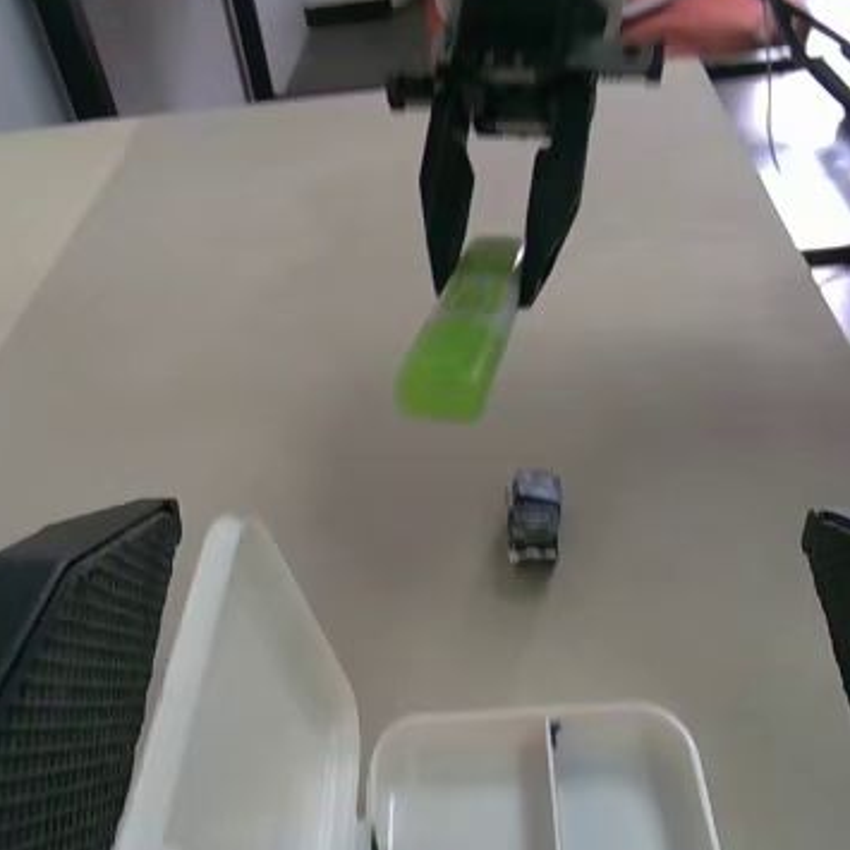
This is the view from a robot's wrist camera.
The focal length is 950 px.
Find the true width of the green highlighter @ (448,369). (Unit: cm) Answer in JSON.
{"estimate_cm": 2.4}
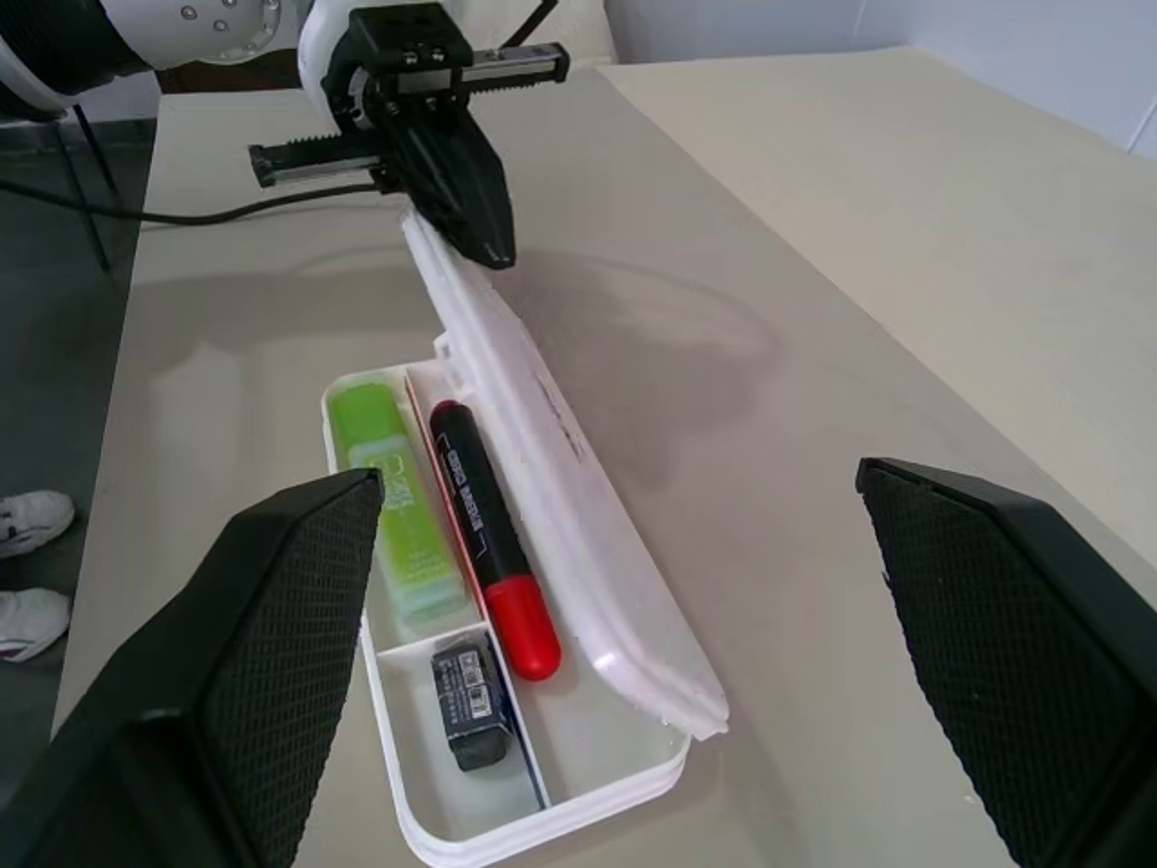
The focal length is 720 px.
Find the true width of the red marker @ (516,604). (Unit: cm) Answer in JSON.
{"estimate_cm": 1.7}
